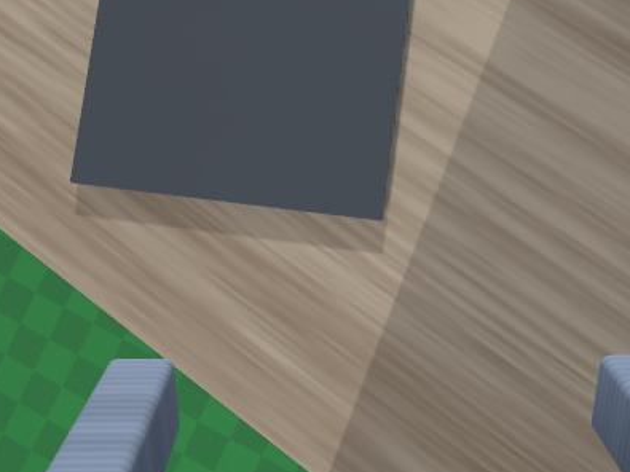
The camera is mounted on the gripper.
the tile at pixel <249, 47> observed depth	20.0 centimeters.
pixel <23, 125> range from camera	21.5 centimeters.
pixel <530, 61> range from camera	19.2 centimeters.
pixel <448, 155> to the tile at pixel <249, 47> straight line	7.1 centimeters.
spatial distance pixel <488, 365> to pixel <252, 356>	7.1 centimeters.
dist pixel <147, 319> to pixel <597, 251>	13.8 centimeters.
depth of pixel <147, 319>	20.5 centimeters.
